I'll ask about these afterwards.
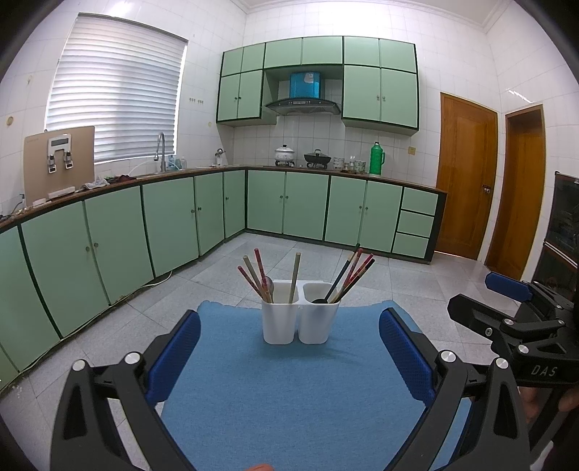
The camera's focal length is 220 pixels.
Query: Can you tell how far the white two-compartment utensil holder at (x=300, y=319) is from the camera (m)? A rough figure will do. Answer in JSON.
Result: {"result_m": 0.4}
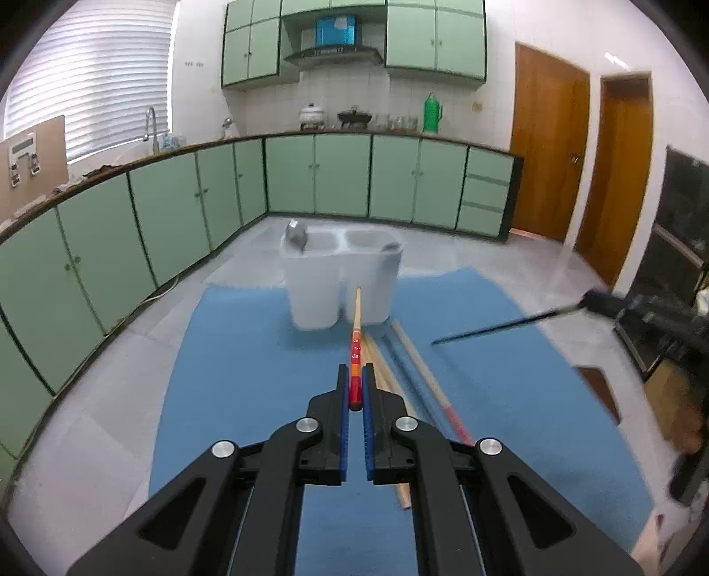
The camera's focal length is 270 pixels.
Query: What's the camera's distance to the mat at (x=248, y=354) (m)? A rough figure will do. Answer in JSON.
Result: {"result_m": 0.3}
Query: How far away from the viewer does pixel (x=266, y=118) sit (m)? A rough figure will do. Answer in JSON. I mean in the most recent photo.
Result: {"result_m": 2.3}
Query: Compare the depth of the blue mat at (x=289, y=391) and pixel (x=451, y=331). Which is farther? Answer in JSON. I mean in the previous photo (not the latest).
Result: {"result": "pixel (x=451, y=331)"}
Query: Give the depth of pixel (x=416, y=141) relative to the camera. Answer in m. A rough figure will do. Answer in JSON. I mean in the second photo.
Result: {"result_m": 1.7}
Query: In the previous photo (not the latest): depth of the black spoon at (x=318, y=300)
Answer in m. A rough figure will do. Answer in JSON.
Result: {"result_m": 0.4}
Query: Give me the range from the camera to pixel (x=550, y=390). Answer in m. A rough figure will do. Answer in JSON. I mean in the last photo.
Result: {"result_m": 0.3}
